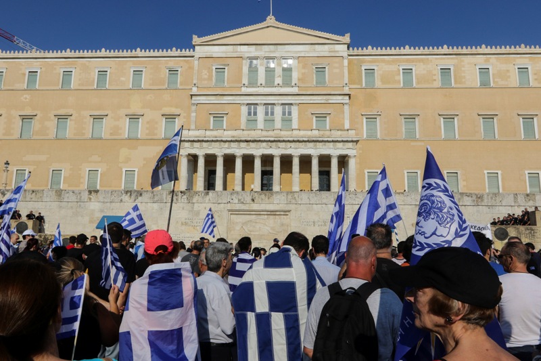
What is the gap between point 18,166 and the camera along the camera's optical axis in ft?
107

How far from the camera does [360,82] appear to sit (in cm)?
3291

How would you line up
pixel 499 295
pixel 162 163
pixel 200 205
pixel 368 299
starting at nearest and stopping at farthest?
pixel 499 295 → pixel 368 299 → pixel 162 163 → pixel 200 205

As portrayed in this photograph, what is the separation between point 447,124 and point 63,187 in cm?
2893

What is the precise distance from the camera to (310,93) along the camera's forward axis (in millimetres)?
32375

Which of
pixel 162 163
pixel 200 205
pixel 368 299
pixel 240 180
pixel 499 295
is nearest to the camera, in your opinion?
pixel 499 295

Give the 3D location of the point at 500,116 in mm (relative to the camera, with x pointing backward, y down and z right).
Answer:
(-32000, -4696, 17010)

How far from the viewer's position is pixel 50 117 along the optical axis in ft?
110

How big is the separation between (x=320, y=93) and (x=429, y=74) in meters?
8.39

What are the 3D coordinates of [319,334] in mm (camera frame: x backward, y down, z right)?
(-2590, 918, 293)

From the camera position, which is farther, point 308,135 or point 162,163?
point 308,135

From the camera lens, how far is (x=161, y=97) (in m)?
33.5

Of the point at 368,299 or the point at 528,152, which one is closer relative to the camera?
the point at 368,299

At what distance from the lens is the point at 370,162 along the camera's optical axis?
31.7 metres

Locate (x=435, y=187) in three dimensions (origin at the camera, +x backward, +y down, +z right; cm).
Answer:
(-354, 6, 135)

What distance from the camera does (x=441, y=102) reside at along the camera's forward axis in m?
32.5

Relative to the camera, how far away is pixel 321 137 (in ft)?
98.3

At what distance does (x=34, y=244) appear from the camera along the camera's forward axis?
5.84 meters

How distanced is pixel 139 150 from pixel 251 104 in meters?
9.09

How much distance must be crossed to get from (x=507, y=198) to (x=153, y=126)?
79.3 feet

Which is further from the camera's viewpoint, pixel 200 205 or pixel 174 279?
pixel 200 205

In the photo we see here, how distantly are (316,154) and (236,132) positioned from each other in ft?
19.0

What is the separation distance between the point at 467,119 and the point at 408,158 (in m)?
5.41
